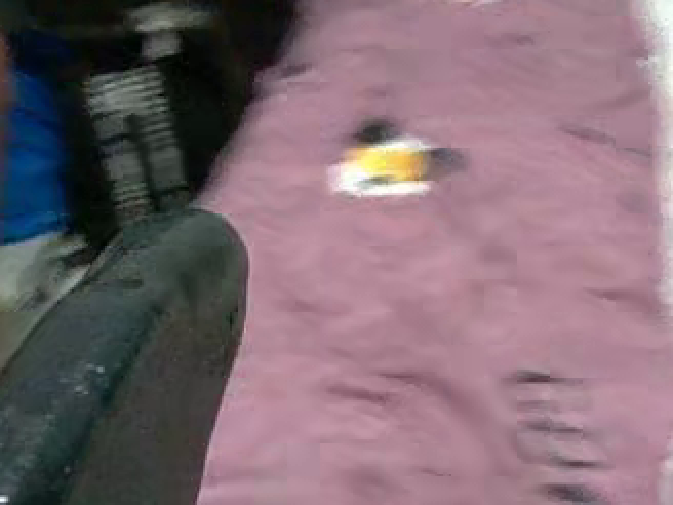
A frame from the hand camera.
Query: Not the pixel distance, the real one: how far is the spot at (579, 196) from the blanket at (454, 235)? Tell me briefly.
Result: roughly 114mm
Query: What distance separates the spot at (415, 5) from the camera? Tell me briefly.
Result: About 1023mm.
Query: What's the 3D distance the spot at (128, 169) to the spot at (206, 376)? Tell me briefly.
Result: About 1201mm apart.
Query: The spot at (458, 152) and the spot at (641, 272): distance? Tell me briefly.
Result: 230mm or so.
